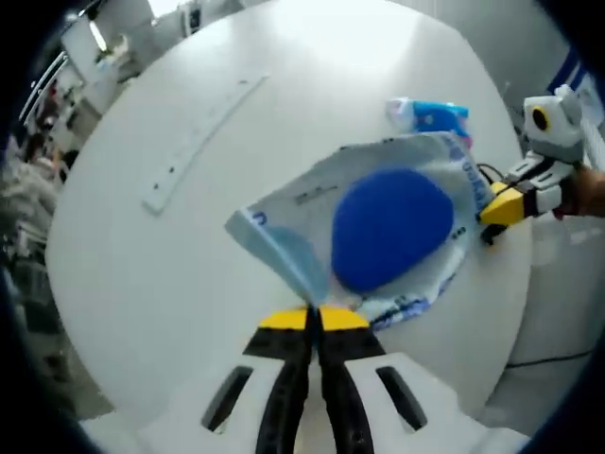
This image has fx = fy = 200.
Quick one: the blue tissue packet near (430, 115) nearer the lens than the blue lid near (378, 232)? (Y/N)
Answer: N
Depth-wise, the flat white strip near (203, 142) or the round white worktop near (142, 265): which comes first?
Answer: the round white worktop
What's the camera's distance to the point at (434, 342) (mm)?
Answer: 172 millimeters
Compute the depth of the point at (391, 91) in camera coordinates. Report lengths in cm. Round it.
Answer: 28 centimeters
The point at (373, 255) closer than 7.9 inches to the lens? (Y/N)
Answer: Y
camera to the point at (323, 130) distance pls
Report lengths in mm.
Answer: 251 millimeters
